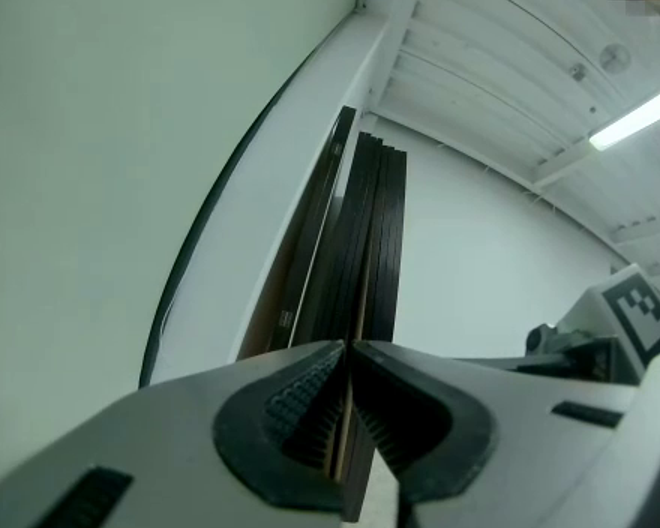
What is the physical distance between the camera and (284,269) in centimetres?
81.1

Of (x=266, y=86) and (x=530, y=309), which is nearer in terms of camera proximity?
(x=266, y=86)

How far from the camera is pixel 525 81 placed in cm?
99.9

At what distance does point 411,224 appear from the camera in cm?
182.8

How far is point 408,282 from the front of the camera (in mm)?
1783

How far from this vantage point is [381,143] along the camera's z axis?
0.963 metres

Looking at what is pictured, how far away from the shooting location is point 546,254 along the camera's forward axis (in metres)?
1.952

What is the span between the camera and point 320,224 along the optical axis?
804mm

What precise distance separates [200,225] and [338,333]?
63.5 cm

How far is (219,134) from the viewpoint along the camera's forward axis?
60.0 cm

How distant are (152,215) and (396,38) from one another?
1.795m

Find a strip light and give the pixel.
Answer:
(656, 105)

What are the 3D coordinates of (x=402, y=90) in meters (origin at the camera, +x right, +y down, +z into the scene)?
(0.653, -1.557, 1.618)

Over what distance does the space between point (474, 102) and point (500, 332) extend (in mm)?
2118

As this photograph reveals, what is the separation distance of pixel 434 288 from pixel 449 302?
0.189 metres

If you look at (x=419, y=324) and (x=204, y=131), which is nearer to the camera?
(x=204, y=131)

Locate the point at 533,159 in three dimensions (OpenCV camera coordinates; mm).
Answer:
(2112, -1012, 1667)
